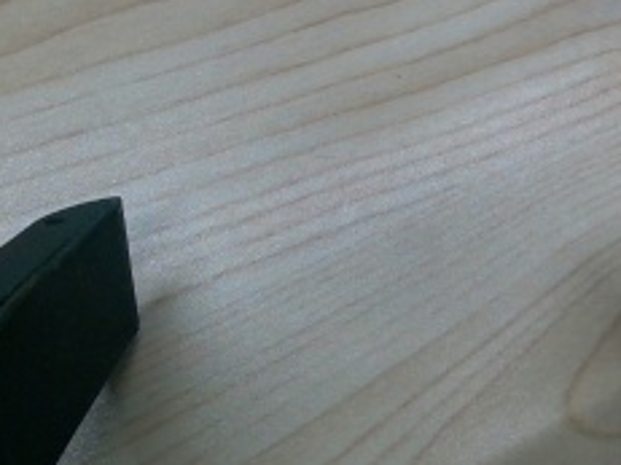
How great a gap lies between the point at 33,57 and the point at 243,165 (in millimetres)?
67

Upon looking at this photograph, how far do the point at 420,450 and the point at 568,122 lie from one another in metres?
0.085

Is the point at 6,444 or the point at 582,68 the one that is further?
the point at 582,68

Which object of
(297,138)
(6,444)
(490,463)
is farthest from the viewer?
(297,138)

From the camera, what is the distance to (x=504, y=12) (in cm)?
15.5

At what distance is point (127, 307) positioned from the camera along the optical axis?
9.9 centimetres

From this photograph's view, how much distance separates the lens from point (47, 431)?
0.077 meters

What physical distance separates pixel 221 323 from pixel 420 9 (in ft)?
0.324

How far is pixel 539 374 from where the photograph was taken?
11.4cm

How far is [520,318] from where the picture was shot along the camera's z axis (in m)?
0.119

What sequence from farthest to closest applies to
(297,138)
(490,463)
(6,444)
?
(297,138)
(490,463)
(6,444)

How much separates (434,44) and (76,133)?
0.093m

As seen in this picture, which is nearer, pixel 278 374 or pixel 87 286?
pixel 87 286

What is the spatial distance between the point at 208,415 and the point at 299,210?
47 millimetres

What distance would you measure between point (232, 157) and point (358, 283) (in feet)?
0.139

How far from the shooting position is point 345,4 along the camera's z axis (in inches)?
6.20

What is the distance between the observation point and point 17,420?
0.230 feet

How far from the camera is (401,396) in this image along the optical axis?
0.375ft

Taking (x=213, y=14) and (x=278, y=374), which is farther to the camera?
(x=213, y=14)

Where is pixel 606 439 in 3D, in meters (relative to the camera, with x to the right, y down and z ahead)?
(0.057, 0.040, 0.109)

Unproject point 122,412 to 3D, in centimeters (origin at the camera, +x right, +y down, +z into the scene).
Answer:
(-3.4, 3.3, 10.9)

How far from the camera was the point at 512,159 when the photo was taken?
13.5 centimetres

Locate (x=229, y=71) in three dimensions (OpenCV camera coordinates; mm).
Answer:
(-20, -41, 149)
